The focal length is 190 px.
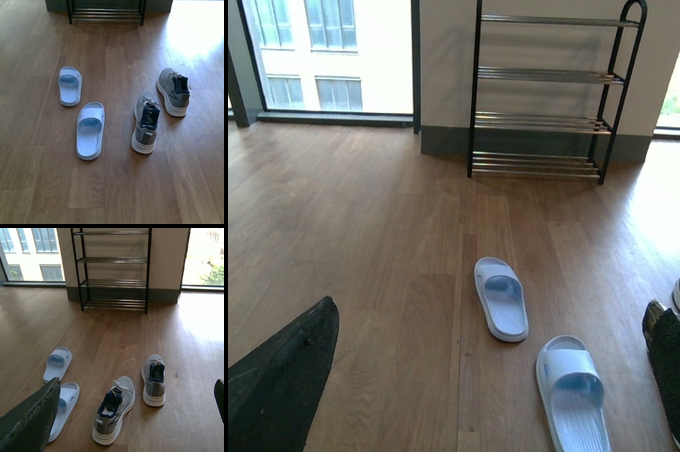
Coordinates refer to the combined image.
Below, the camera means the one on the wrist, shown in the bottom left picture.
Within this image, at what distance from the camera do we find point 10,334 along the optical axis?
3.817 ft

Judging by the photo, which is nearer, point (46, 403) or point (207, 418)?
point (46, 403)

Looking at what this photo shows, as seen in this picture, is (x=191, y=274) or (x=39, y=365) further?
(x=191, y=274)

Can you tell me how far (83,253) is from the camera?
138.6cm

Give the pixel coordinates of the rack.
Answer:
(113, 284)

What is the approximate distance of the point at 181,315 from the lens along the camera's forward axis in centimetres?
133.2

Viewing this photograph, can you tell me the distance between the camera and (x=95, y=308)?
149.3 centimetres

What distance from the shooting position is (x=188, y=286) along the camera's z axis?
174.2 centimetres

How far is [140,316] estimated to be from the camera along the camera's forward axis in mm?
1352

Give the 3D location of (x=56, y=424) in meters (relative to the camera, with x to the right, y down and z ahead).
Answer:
(-0.182, 0.278, 0.614)

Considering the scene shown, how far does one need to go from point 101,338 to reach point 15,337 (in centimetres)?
51.1

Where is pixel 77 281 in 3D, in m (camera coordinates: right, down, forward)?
(-0.278, -0.468, 1.518)

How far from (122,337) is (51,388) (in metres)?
1.02

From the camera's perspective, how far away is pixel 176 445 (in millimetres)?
569

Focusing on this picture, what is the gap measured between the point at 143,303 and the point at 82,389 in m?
1.01

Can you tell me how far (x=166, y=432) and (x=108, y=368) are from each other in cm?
37.5

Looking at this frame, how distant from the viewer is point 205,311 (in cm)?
137.5
